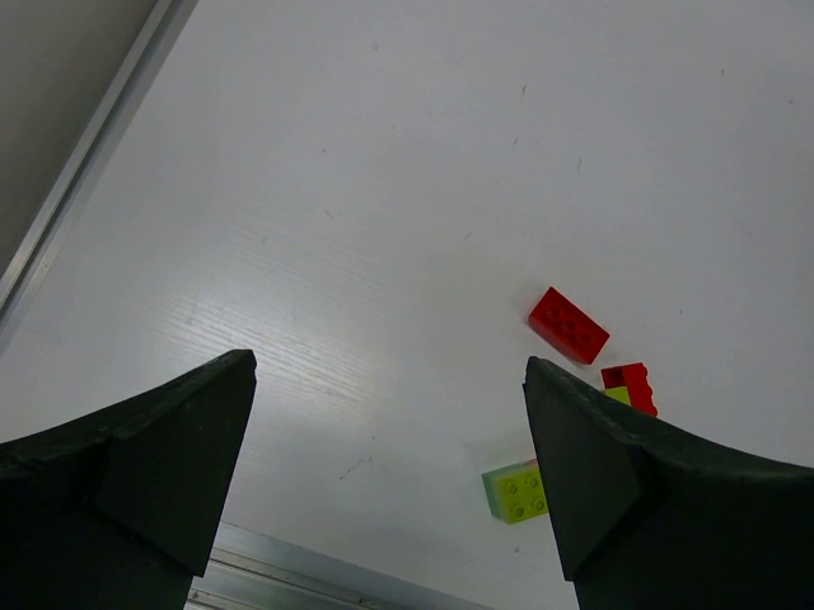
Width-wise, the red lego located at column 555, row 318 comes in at 3.6 centimetres.
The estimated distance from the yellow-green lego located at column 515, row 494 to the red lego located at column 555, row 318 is 13.9 centimetres.
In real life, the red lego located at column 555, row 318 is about 6.0 centimetres long.
